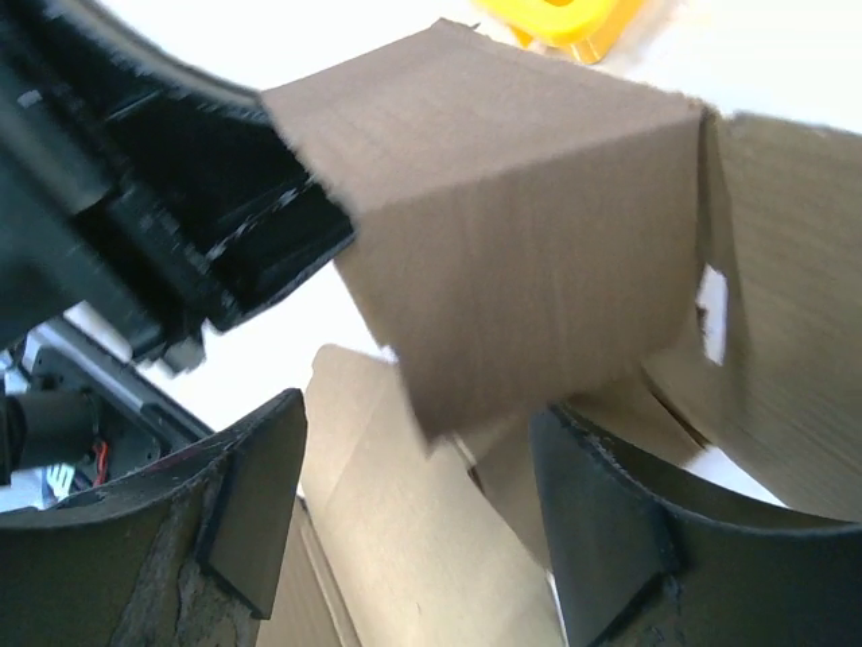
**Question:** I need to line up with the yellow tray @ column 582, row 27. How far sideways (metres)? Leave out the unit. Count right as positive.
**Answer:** +0.068

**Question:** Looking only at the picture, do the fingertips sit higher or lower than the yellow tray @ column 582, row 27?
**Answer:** lower

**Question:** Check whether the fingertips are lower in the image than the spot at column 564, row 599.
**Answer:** no

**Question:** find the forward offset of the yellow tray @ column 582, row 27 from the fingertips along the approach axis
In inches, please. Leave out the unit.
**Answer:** 6.1

